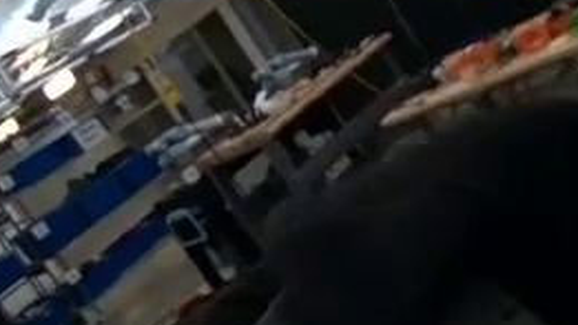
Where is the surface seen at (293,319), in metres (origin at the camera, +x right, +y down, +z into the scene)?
(0.001, 0.015, 0.071)

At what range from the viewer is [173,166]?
4369 mm

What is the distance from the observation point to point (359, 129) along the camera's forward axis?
12.095 feet

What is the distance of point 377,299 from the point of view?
76mm

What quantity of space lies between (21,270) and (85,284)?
18.74 inches

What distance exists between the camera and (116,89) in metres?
5.398

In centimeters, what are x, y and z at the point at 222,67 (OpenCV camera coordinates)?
(-47.0, -69.0, 517.1)

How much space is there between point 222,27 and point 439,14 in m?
1.567

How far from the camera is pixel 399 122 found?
331.7 cm

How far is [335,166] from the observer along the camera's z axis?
3.741 m

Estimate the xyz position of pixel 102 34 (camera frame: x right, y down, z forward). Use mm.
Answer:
(-1366, -954, 5329)

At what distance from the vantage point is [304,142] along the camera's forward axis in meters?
3.933

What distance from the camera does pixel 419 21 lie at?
181.20 inches

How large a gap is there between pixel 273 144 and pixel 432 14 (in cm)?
149.2

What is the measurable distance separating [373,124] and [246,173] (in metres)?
0.858

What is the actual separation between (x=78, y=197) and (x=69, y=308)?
0.820 m

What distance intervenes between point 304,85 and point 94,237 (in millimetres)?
2323

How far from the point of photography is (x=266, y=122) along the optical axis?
12.906 ft

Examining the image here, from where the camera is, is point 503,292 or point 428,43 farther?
point 428,43
